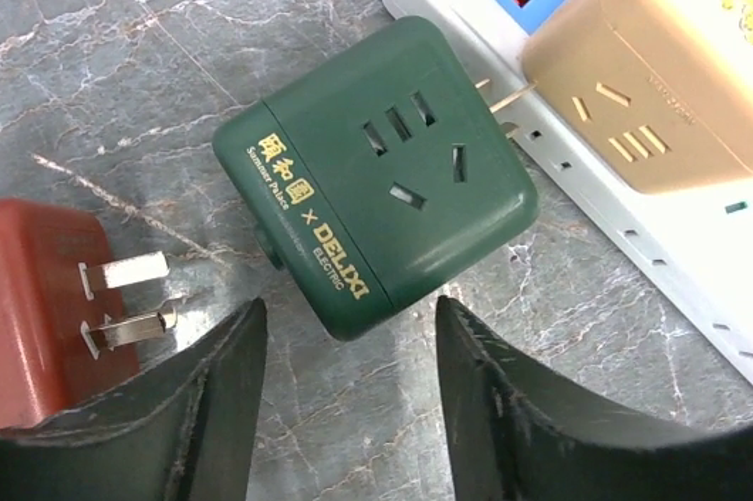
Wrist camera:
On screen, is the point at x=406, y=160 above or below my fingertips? Above.
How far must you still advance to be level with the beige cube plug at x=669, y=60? ~14 millimeters.
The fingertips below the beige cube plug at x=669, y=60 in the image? Yes.
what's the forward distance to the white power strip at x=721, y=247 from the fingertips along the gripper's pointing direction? ~19 millimeters.
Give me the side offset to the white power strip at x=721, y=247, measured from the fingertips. 106 millimeters right.
